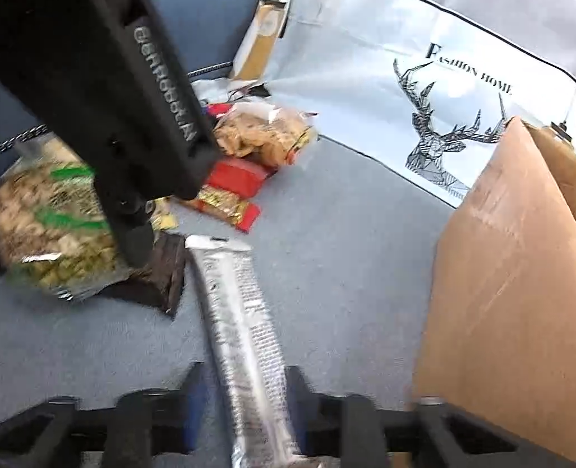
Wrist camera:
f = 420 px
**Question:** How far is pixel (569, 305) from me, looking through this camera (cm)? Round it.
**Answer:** about 11 cm

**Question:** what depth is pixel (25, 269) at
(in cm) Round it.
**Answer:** about 15 cm

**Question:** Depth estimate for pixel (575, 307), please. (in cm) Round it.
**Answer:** about 10 cm

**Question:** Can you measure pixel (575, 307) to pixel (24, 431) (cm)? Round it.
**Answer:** about 15 cm

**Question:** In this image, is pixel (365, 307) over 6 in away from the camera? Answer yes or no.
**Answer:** yes

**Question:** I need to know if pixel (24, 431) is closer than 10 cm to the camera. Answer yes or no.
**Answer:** yes

